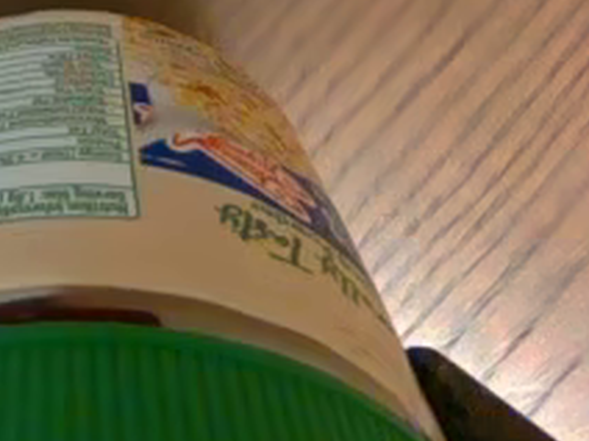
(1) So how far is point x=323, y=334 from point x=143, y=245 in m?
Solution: 0.016
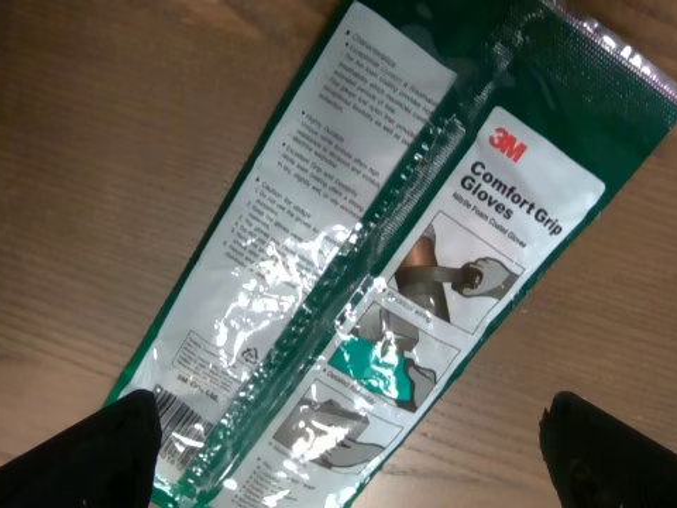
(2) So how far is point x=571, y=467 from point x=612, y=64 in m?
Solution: 0.167
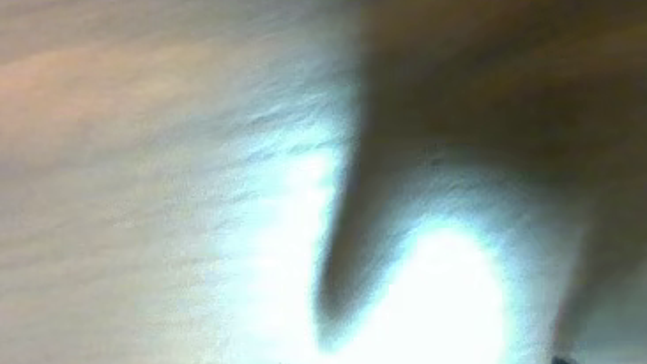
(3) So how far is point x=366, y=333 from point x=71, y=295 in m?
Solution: 0.060
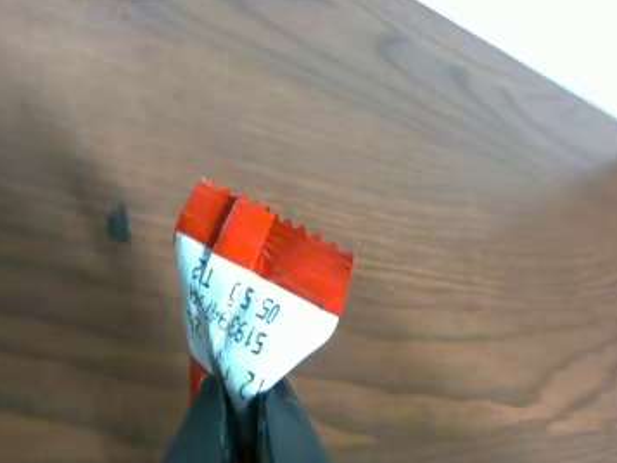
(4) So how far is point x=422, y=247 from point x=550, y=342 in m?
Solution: 0.118
